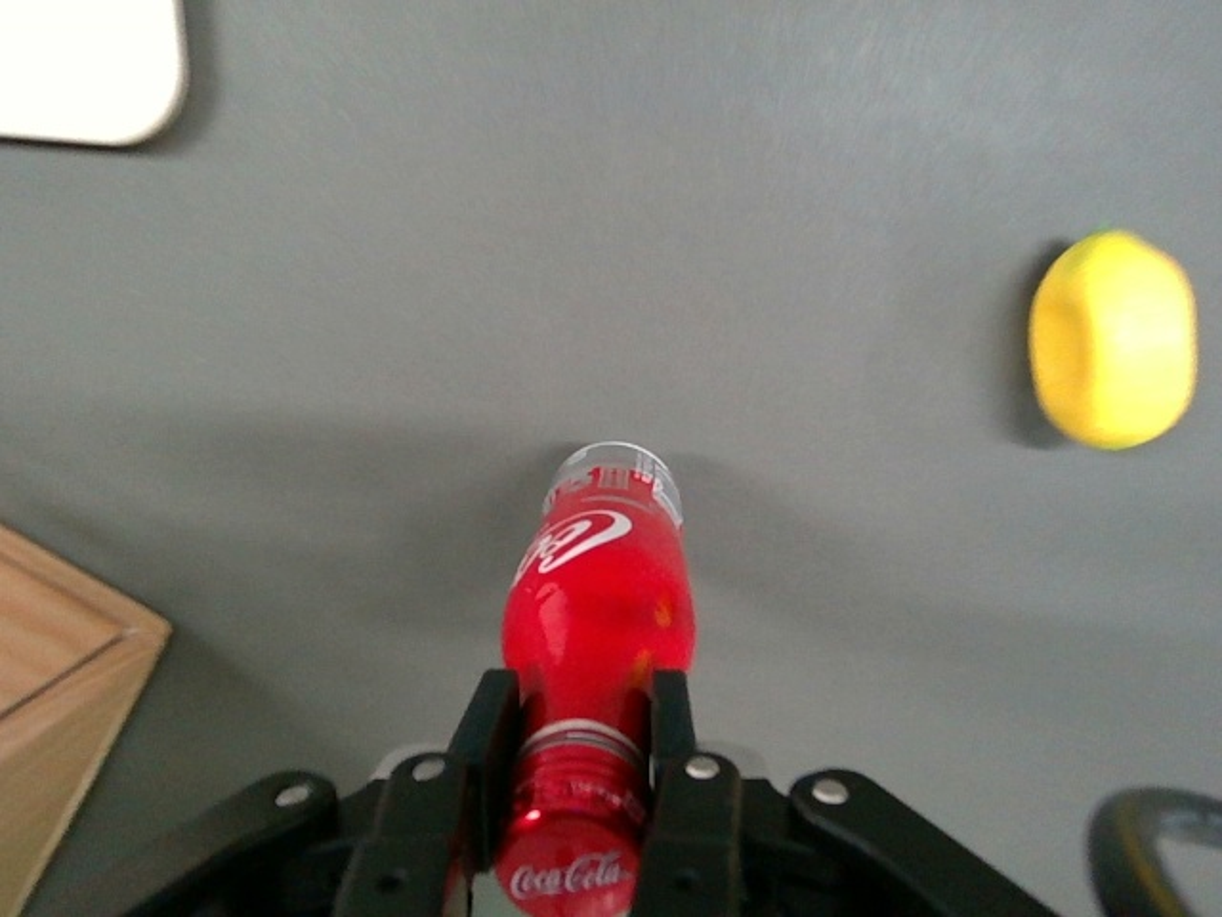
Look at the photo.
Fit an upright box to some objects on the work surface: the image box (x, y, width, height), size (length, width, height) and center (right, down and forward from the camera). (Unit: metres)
- yellow lemon: [1029, 231, 168, 218], [0.080, 0.041, 0.049], [0.195, -0.048, 0.289] m

